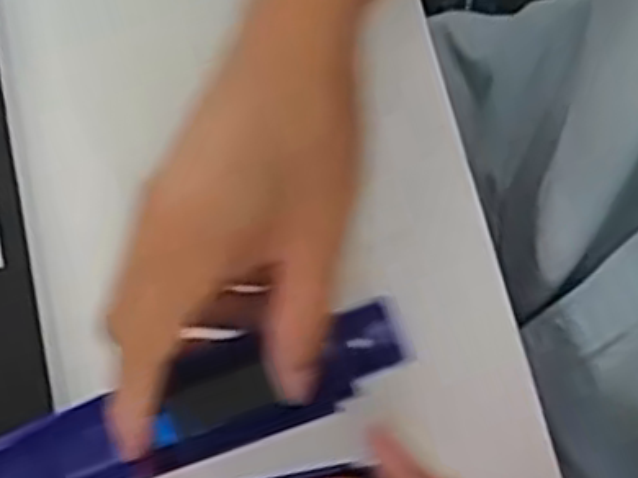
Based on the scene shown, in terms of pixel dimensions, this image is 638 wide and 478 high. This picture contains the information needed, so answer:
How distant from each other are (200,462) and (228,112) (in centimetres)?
12.7

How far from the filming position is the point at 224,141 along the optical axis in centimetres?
33.5

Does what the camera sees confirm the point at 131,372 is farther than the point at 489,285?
No

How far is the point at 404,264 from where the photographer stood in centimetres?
55.8

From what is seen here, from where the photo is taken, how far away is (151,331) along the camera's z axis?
350 mm

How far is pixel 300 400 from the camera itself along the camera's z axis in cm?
36.7

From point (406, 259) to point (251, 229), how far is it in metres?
0.228

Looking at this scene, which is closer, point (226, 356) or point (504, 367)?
point (226, 356)

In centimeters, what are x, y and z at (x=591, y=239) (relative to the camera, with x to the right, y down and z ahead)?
(11.5, 0.1, 44.8)

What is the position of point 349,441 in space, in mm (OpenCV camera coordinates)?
(11, 71, 362)

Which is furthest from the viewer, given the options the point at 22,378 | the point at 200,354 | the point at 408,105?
the point at 408,105

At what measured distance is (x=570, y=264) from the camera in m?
0.471

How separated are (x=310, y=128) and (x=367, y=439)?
0.357 ft

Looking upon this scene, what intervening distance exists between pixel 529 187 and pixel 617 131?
110 mm

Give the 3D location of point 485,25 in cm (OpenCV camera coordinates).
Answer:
(9.7, -12.5, 62.3)

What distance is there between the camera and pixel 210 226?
339mm

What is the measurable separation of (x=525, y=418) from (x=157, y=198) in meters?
0.279

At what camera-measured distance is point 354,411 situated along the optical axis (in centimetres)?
36.5

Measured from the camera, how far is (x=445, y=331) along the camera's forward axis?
1.823 ft

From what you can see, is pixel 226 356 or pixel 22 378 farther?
pixel 22 378

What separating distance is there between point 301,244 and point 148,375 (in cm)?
7.0

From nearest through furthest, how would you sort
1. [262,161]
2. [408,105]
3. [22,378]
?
1. [262,161]
2. [22,378]
3. [408,105]

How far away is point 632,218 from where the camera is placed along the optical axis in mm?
414
